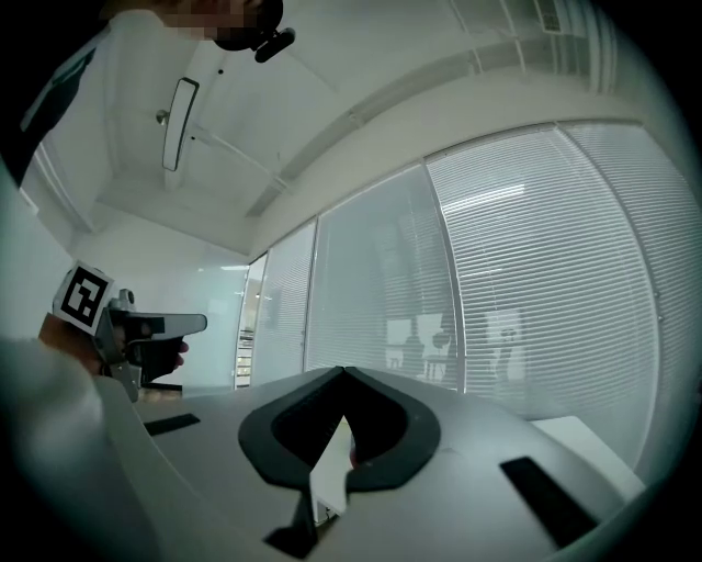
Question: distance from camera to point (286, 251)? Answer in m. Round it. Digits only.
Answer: 1.7

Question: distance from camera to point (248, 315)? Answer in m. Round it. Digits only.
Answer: 2.2

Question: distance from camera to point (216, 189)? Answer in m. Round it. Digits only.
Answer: 1.8

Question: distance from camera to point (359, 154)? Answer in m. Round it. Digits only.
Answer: 1.3

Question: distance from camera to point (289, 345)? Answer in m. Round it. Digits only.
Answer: 1.3

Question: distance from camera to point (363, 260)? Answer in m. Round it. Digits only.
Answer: 1.0

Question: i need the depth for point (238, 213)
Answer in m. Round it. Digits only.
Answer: 2.4

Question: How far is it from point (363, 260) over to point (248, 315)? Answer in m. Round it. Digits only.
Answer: 2.1

